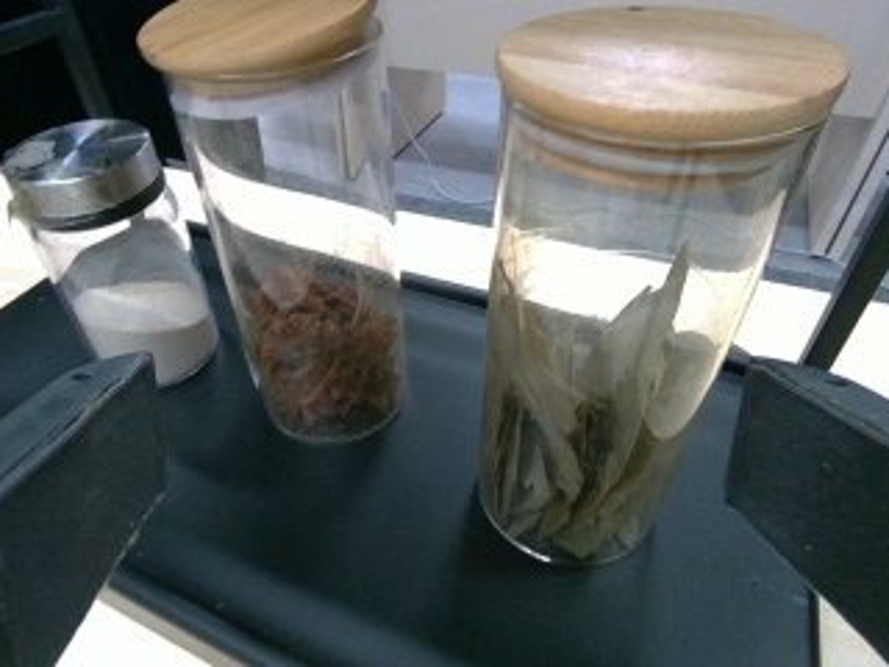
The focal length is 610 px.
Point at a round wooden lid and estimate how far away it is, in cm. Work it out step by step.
Location: (643, 76)
Opposite edges: (498, 76), (845, 76)
Size in pixels = 845 - 498 = 347 px
Actual size ≈ 6.2 cm
Distance from the camera = focal length × actual size / size in pixels = 610 × 6.2 / 347 = 10.9 cm
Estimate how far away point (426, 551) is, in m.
0.216
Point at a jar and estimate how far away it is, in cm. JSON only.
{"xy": [670, 104], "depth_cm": 10.4}
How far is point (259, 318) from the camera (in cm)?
21.4
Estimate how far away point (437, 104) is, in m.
2.071
